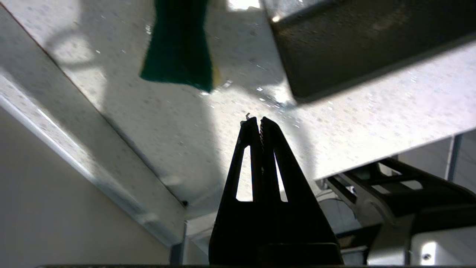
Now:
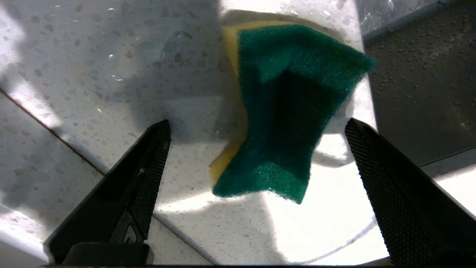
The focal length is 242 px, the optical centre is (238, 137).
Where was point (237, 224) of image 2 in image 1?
[172, 130]
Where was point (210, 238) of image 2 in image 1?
[150, 144]
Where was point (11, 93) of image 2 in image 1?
out of view
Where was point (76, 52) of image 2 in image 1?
out of view
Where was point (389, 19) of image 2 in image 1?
out of view
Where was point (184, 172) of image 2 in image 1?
[122, 68]
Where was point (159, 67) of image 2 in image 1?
out of view
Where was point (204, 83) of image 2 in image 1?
out of view
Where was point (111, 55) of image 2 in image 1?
out of view
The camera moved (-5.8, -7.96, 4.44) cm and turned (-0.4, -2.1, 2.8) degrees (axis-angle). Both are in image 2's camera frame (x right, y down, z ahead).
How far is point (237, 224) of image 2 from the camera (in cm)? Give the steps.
In image 1: (172, 130)
Lens distortion: small
Corrected for the turn = (172, 130) rotated by (0.4, 2.1, -2.8) degrees = (181, 131)
Parallax in y = 131 − 224 = -93 px
Pixels from centre = 131 − 137 = -6 px
Depth = (focal length × move down − pixels from centre × move ahead) ÷ parallax = (242 × (-7.96) − (-6) × 4.44) ÷ (-93) = (-1926.32 − (-26.64)) ÷ (-93) = -1899.68 ÷ (-93) = 20.4 cm
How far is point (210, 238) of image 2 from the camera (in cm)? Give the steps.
In image 1: (150, 144)
Lens distortion: small
Corrected for the turn = (150, 144) rotated by (0.4, 2.1, -2.8) degrees = (160, 146)
Parallax in y = 146 − 238 = -92 px
Pixels from centre = 146 − 137 = 9 px
Depth = (focal length × move down − pixels from centre × move ahead) ÷ parallax = (242 × (-7.96) − 9 × 4.44) ÷ (-92) = (-1926.32 − 39.96) ÷ (-92) = -1966.28 ÷ (-92) = 21.4 cm
